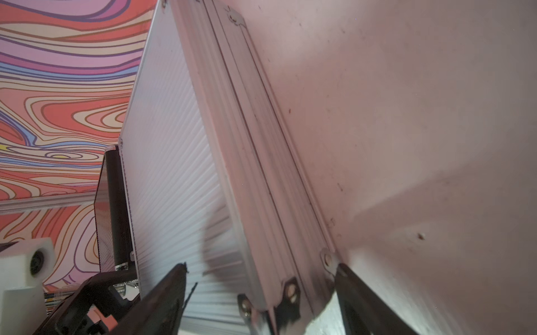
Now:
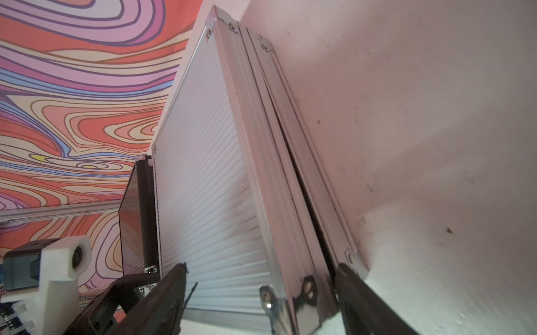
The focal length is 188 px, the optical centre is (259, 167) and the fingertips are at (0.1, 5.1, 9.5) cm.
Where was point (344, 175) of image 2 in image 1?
[314, 172]
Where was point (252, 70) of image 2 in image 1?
[219, 46]
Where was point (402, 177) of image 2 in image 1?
[374, 175]
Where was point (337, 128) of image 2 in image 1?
[308, 118]
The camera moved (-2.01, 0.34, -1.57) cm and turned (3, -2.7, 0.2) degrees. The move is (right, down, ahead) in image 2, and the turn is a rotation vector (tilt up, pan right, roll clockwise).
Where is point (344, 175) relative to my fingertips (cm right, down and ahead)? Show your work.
Same point in image 1: (314, 172)
Lens distortion: small
Without the rotation = (314, 172) rotated by (-3, 2.7, -0.2) degrees = (324, 182)
Parallax in x = 324 − 344 = -20 px
Pixels from centre = 324 − 259 = 65 px
Depth = (focal length × move right − pixels from centre × move ahead) ÷ parallax = (188 × (-2.01) − 65 × (-1.57)) ÷ (-20) = (-377.88 − (-102.05)) ÷ (-20) = -275.83 ÷ (-20) = 13.8 cm
Right of the camera = (x − centre x) × depth ÷ focal length = (344 − 259) × 13.8 ÷ 188 = 6.2 cm
Down from the camera = (y − centre y) × depth ÷ focal length = (175 − 167) × 13.8 ÷ 188 = 0.6 cm
Offset = (right, down, depth) − fingertips = (6.2, 0.6, 13.8) − (0.1, 5.1, 9.5) = (6.1, -4.5, 4.3) cm
Between the fingers? no
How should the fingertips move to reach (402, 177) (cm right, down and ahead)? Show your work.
Same point in image 1: (374, 175)
Lens distortion: small
Without the rotation = (374, 175) rotated by (-3, 2.7, -0.2) degrees = (387, 185)
Parallax in x = 387 − 402 = -15 px
Pixels from centre = 387 − 259 = 128 px
Depth = (focal length × move right − pixels from centre × move ahead) ÷ parallax = (188 × (-2.01) − 128 × (-1.57)) ÷ (-15) = (-377.88 − (-200.96)) ÷ (-15) = -176.92 ÷ (-15) = 11.8 cm
Right of the camera = (x − centre x) × depth ÷ focal length = (402 − 259) × 11.8 ÷ 188 = 9.0 cm
Down from the camera = (y − centre y) × depth ÷ focal length = (177 − 167) × 11.8 ÷ 188 = 0.6 cm
Offset = (right, down, depth) − fingertips = (9.0, 0.6, 11.8) − (0.1, 5.1, 9.5) = (8.9, -4.5, 2.3) cm
Between the fingers? no
